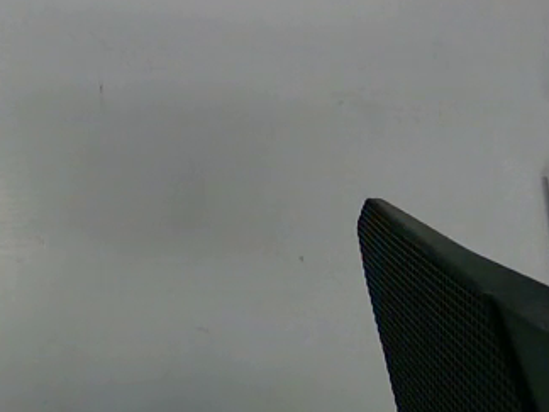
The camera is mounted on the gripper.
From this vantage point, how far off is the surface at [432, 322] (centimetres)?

I'd estimate 11.0cm.

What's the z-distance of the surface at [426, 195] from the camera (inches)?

It's 18.7in away.

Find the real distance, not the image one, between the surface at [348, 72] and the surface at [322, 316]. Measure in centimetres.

Straight line: 16.6cm.

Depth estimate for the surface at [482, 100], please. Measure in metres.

The depth is 0.506m.

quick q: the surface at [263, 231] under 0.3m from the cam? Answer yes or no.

no

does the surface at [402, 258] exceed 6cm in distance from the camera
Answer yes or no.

yes

